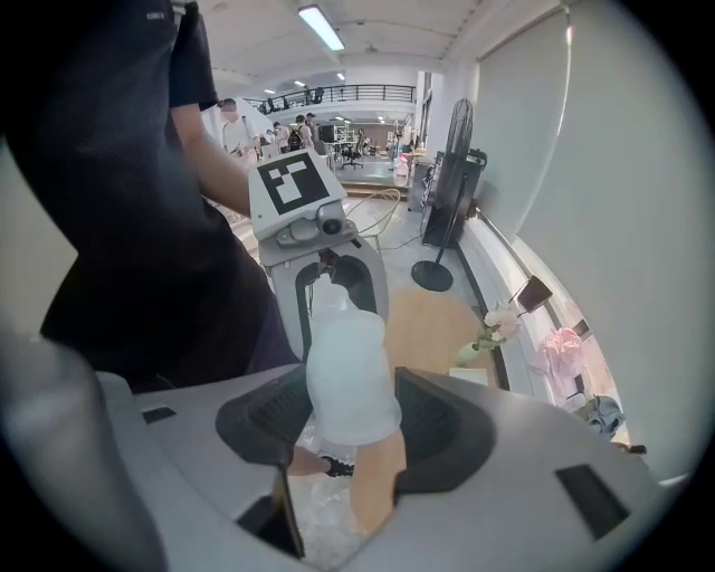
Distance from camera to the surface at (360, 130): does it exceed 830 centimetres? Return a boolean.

false

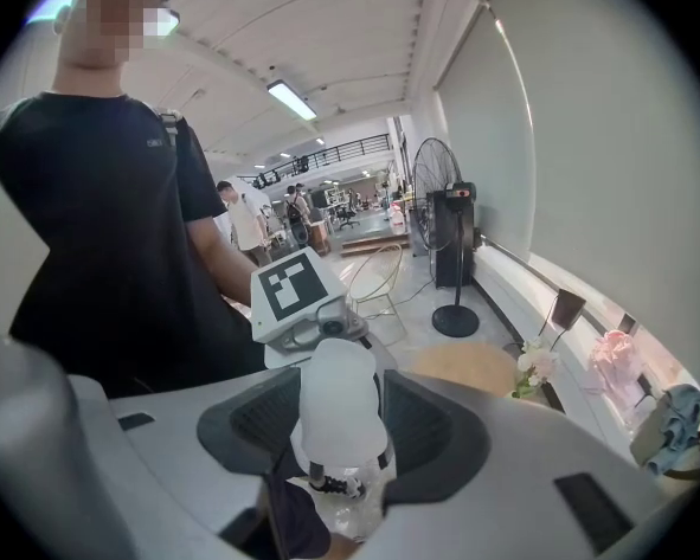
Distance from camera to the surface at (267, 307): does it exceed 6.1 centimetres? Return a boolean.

true

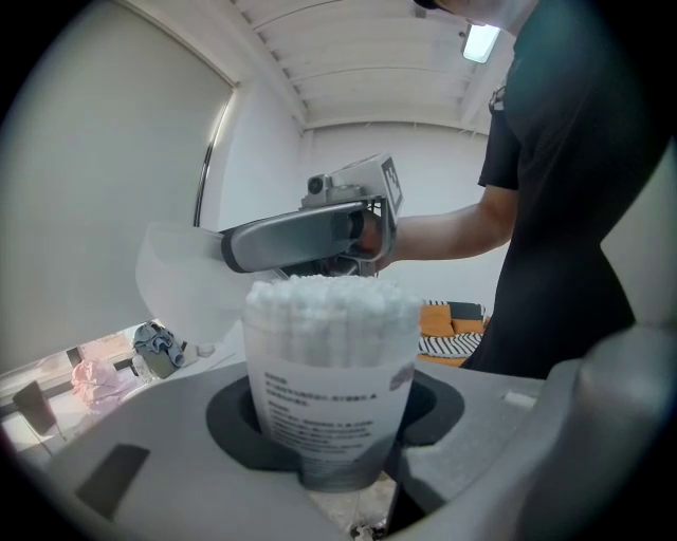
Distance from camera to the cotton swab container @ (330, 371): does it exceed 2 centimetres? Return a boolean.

true

